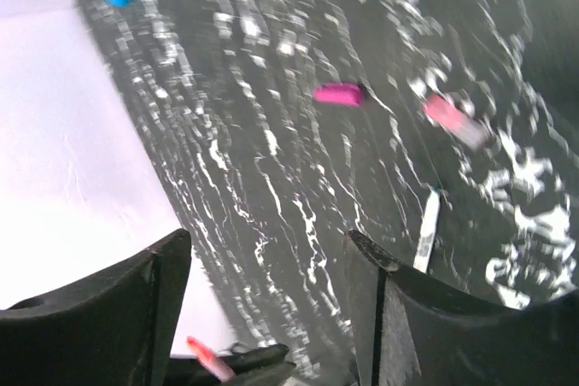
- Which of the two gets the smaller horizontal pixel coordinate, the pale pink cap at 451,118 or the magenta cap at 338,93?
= the magenta cap
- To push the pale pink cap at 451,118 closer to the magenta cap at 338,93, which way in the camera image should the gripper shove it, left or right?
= left
